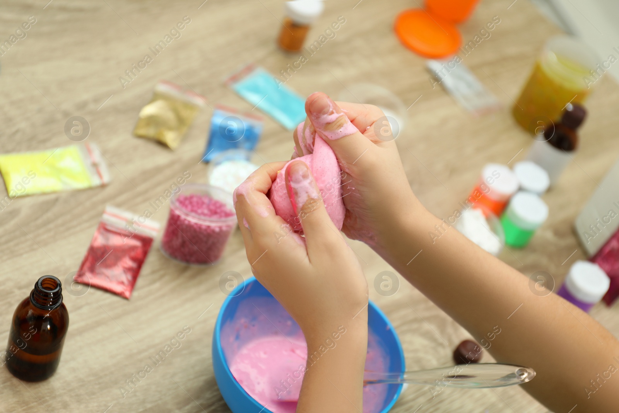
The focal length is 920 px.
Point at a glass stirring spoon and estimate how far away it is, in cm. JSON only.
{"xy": [441, 377], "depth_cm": 58.9}
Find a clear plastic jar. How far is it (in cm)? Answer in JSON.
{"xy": [555, 82], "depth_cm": 87.6}
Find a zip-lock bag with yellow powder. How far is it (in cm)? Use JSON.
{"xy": [168, 114], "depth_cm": 76.8}
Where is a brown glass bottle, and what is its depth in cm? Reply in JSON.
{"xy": [38, 332], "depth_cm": 57.3}
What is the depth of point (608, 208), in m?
0.796
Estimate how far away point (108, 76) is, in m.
0.794
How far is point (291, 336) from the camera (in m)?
0.650
